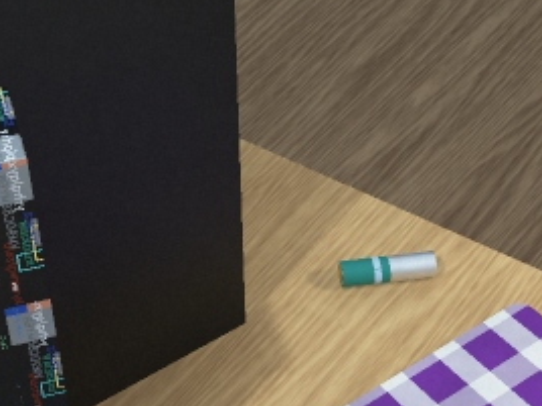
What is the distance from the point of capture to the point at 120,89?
2.462ft

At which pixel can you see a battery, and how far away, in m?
(387, 269), 0.960 m

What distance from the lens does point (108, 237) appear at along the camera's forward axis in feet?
2.66

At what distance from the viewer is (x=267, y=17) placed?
2.58 m

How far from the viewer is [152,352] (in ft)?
2.95

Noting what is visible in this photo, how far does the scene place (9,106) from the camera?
627 millimetres

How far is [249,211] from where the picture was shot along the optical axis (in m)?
1.03

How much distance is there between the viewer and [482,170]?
2.26m

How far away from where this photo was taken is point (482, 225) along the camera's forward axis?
7.119 ft
